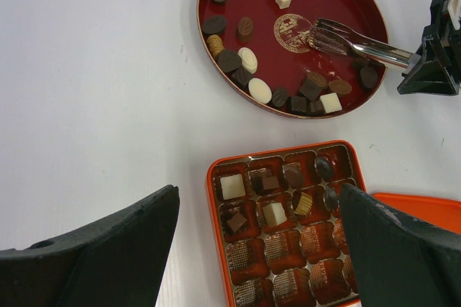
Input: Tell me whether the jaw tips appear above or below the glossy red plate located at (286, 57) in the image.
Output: The jaw tips appear below the glossy red plate located at (286, 57) in the image.
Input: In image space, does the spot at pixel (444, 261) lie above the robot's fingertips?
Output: No.
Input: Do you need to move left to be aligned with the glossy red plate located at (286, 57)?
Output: No.
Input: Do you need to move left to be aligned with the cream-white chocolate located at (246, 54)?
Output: Yes.
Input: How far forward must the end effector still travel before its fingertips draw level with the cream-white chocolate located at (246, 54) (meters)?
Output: 0.271 m.
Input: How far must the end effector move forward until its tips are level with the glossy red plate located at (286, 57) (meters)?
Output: 0.294 m ahead.
